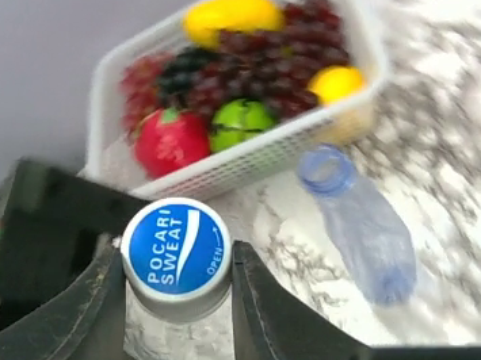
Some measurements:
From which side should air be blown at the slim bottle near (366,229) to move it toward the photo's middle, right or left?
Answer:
right
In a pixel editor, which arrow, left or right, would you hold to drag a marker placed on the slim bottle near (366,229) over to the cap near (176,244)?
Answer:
left
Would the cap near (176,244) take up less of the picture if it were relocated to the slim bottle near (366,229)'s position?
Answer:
yes
